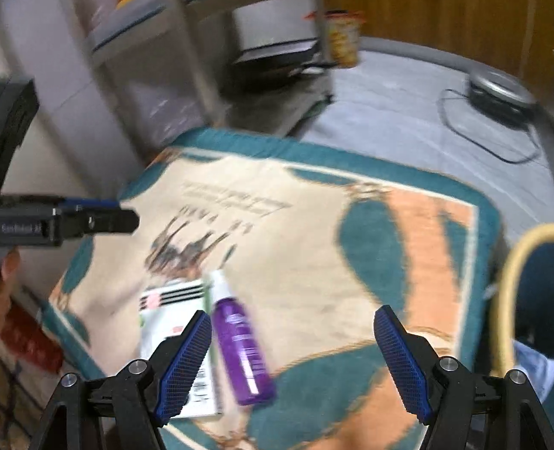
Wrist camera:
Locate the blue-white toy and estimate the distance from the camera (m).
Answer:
Not in frame
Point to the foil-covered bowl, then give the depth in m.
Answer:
Not visible
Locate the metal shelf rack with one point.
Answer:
[191, 48]
